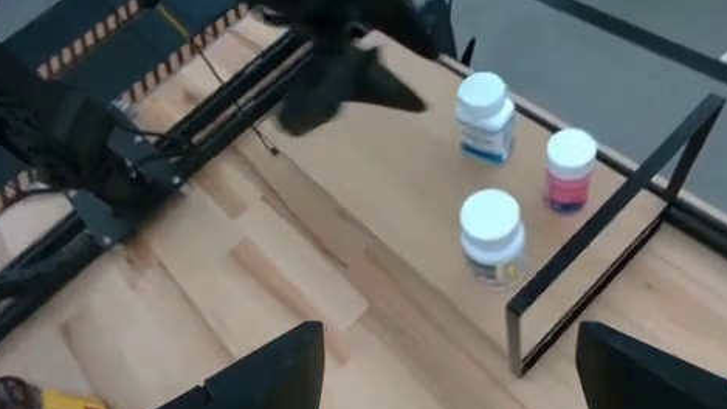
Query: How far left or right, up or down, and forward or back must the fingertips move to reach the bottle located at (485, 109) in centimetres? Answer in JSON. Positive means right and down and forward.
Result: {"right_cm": 5.6, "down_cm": -2.0, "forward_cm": 35.6}
